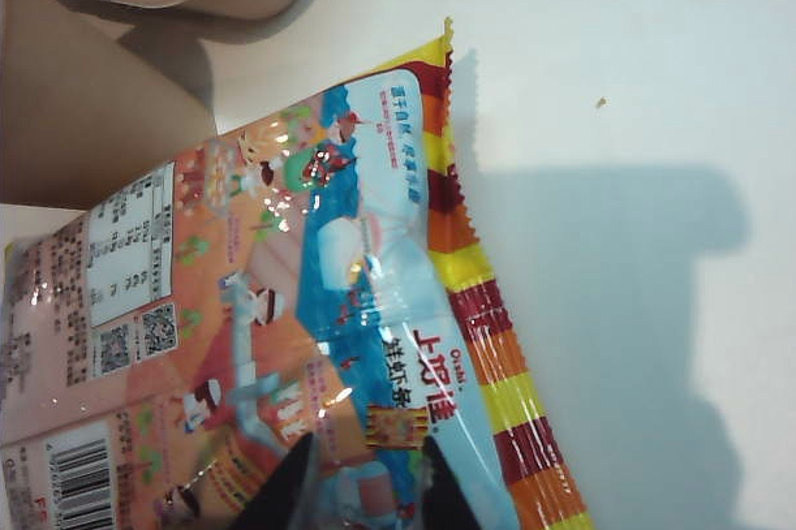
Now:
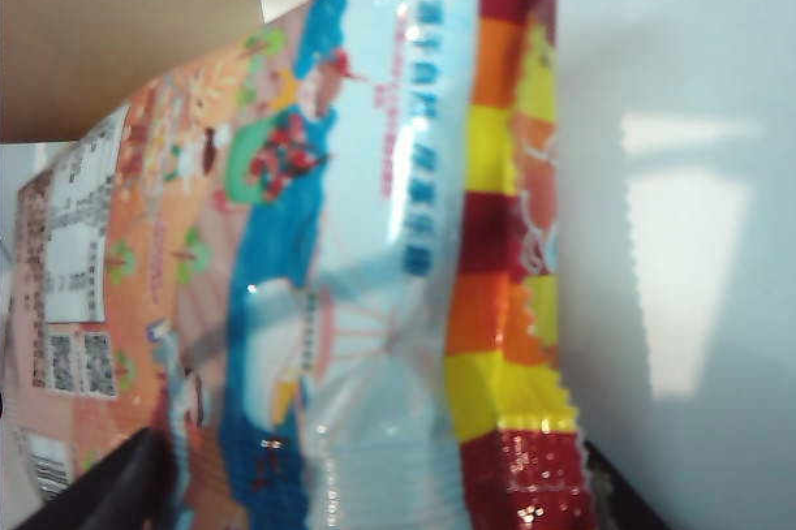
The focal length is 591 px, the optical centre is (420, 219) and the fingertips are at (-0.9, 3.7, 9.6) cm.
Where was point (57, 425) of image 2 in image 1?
[103, 402]
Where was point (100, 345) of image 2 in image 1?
[163, 314]
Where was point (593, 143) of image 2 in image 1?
[463, 172]
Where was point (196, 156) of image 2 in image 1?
[256, 177]
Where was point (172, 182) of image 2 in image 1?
[238, 195]
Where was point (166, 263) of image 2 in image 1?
[242, 236]
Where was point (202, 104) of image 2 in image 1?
[253, 150]
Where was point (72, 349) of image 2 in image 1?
[130, 331]
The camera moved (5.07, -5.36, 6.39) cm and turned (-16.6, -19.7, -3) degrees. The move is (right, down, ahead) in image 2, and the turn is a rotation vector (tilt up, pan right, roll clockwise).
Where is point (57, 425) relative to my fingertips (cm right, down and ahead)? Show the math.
Same point in image 1: (103, 402)
Lens distortion: small
With the camera's turn undone = (103, 402) rotated by (16.6, 19.7, 3) degrees = (336, 205)
Disparity in x = 336 - 57 = 279 px
Pixels from centre = 336 - 420 = -84 px
Depth = (focal length × move right - pixels from centre × move ahead) / disparity = (591 × 5.07 - (-84) × 6.39) / 279 = (2996.37 - (-536.76)) / 279 = 3533.13 / 279 = 12.7 cm
Right of the camera = (x - centre x) × depth / focal length = (57 - 420) × 12.7 / 591 = -7.8 cm
Down from the camera = (y - centre y) × depth / focal length = (425 - 219) × 12.7 / 591 = 4.4 cm
Offset = (right, down, depth) - fingertips = (-7.8, 4.4, 12.7) - (-0.9, 3.7, 9.6) = (-6.9, 0.7, 3.1) cm
Between the fingers? no
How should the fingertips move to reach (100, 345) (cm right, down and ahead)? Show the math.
Same point in image 1: (163, 314)
Lens distortion: small
With the camera's turn undone = (163, 314) rotated by (16.6, 19.7, 3) degrees = (382, 132)
Disparity in x = 382 - 100 = 282 px
Pixels from centre = 382 - 420 = -38 px
Depth = (focal length × move right - pixels from centre × move ahead) / disparity = (591 × 5.07 - (-38) × 6.39) / 282 = (2996.37 - (-242.82)) / 282 = 3239.19 / 282 = 11.5 cm
Right of the camera = (x - centre x) × depth / focal length = (100 - 420) × 11.5 / 591 = -6.2 cm
Down from the camera = (y - centre y) × depth / focal length = (345 - 219) × 11.5 / 591 = 2.5 cm
Offset = (right, down, depth) - fingertips = (-6.2, 2.5, 11.5) - (-0.9, 3.7, 9.6) = (-5.3, -1.2, 1.9) cm
Between the fingers? no
